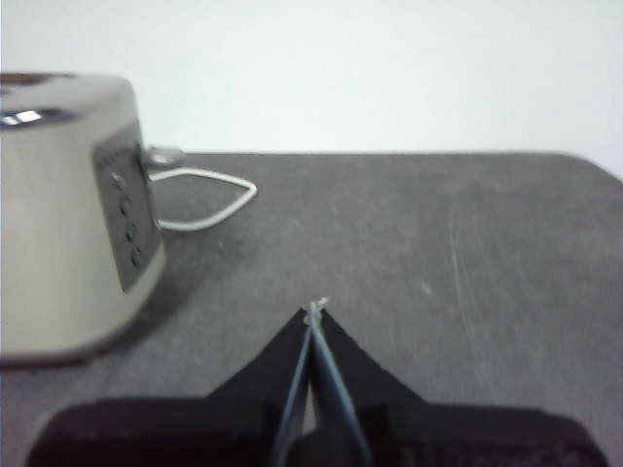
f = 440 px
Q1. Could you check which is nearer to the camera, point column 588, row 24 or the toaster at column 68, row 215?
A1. I'd say the toaster at column 68, row 215.

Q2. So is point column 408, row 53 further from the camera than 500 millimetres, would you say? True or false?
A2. true

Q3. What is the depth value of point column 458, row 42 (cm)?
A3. Somewhere near 66.5 centimetres.

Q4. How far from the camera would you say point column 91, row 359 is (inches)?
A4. I'd say 12.3 inches.

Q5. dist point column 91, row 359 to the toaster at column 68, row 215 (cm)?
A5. Best guess: 11.3 centimetres.

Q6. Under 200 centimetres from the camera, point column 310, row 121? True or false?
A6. true

